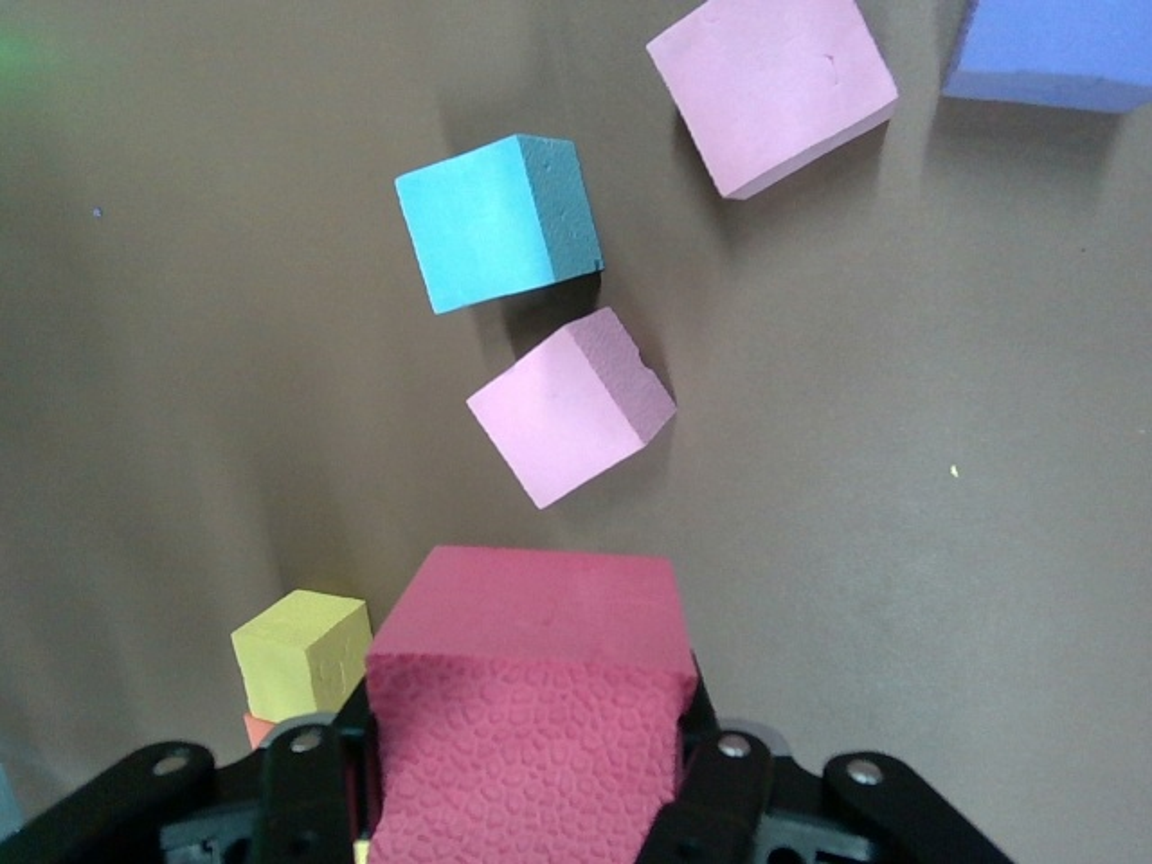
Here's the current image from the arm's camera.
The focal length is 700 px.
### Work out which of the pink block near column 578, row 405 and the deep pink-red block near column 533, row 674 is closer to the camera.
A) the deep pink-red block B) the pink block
A) the deep pink-red block

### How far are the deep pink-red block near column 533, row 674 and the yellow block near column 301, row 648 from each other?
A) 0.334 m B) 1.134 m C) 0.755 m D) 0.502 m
A) 0.334 m

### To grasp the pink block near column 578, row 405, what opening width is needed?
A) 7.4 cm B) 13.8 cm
A) 7.4 cm

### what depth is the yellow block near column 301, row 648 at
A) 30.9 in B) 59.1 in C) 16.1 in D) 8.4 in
C) 16.1 in

